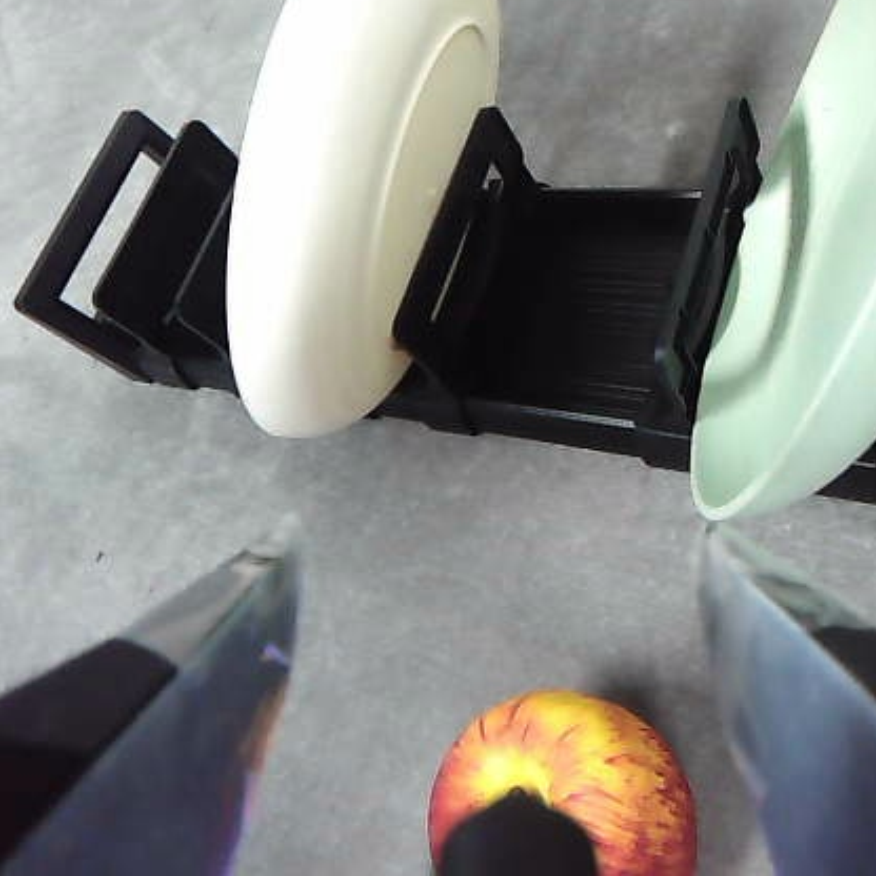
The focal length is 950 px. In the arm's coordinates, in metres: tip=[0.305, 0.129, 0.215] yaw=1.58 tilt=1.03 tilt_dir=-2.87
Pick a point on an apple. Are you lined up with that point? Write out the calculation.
Apple: pixel (563, 771)
Where the gripper would land if lowered straight down: (762, 807)
Offset right in the image ≈ -0.042 m
Offset up in the image ≈ 0.001 m
Image right, in the arm's axes = (cos(yaw), sin(yaw)) = (cos(1.58), sin(1.58)) = (-0.009, 1.000)
Image up, in the arm's axes = (-sin(yaw), cos(yaw)) = (-1.000, -0.009)
Move = offset right × image right + offset up × image up = -0.042 × (-0.009, 1.000) + 0.001 × (-1.000, -0.009) = (-0.001, -0.042) m
Goal = tip + move = (0.305, 0.129) + (-0.001, -0.042) = (0.304, 0.087) m
Length of the move = √((-0.001)² + (-0.042)²) = 0.042 m
Lined up (within 0.02 m)? 0.042 ≥ 0.02, so no
